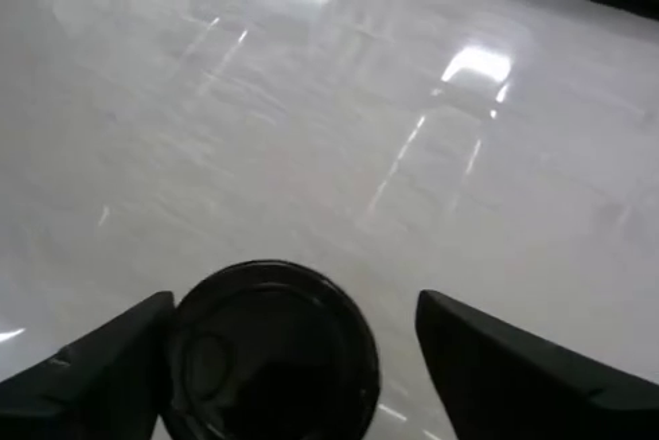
<question>Hey, is the black lid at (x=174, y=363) within 1 centimetre of your fingertips right now?</question>
<answer>Nope</answer>
